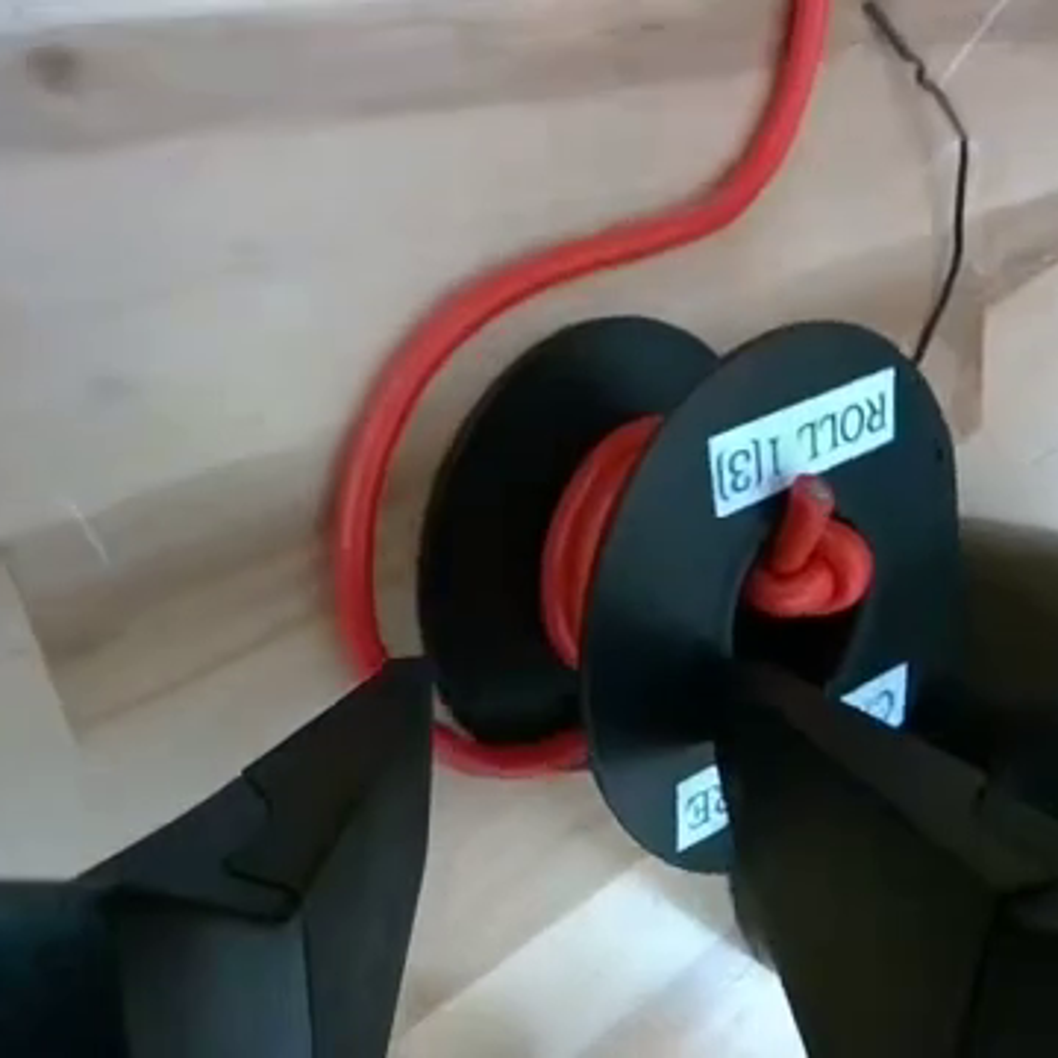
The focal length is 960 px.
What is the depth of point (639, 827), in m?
0.10
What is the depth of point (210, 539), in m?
0.10
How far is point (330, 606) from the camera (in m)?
0.12
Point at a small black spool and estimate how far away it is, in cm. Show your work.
Location: (618, 368)
Edges: (488, 739), (900, 354)
Apparent span = sqrt((900 - 488)^2 + (739 - 354)^2) = 564 px
Physical span: about 7.3 cm
Distance from the camera = focal length * physical span / apparent span = 960 * 7.3 / 564 = 12.4 cm
